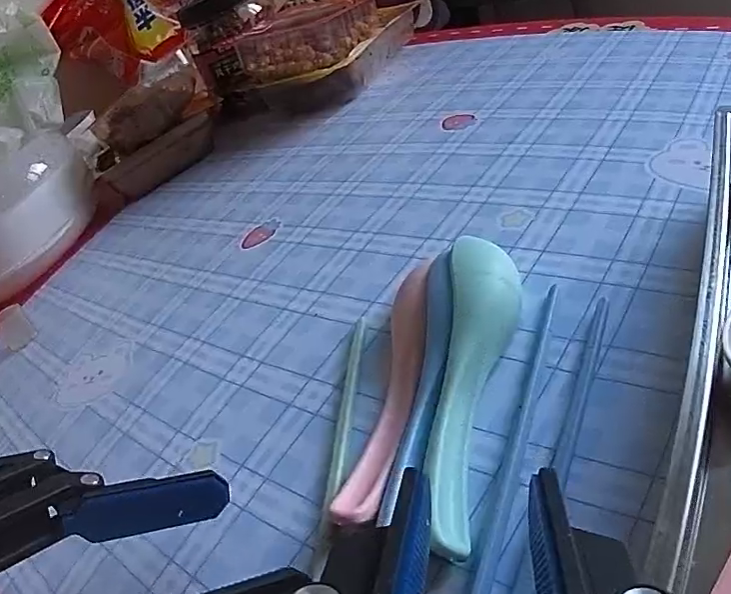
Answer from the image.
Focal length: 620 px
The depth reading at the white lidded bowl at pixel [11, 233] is fifty centimetres.
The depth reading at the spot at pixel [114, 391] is thirty-three centimetres.
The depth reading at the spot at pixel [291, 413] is twenty-six centimetres.
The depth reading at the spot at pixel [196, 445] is twenty-seven centimetres.
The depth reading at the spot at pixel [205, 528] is twenty-three centimetres.
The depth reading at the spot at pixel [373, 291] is thirty-one centimetres.
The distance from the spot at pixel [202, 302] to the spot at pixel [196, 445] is twelve centimetres.
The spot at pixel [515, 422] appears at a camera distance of twenty-one centimetres.
